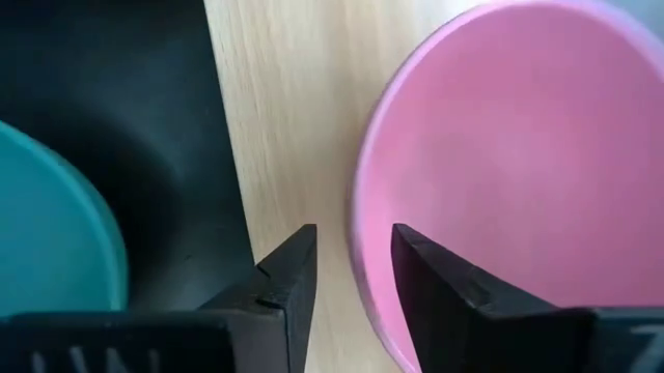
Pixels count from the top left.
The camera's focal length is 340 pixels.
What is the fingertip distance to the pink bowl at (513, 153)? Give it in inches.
I estimate 3.8 inches.
